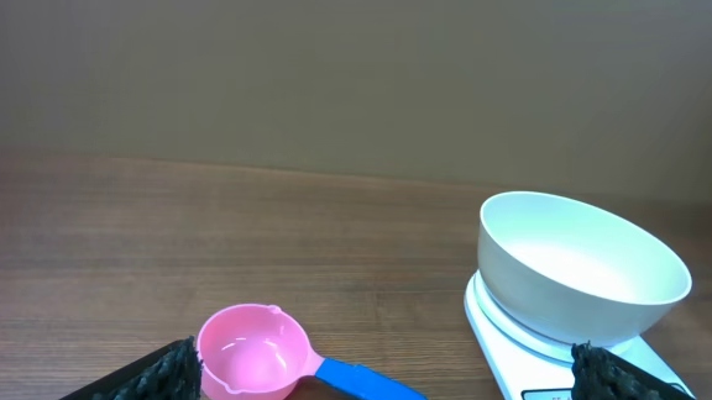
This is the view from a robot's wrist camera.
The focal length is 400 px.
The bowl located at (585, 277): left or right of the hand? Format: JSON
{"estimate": "right"}
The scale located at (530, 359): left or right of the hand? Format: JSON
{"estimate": "right"}
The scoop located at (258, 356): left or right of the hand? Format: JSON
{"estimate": "left"}
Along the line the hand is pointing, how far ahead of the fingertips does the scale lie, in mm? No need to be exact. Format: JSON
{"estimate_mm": 161}
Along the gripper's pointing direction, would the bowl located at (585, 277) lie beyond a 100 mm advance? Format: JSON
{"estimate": true}
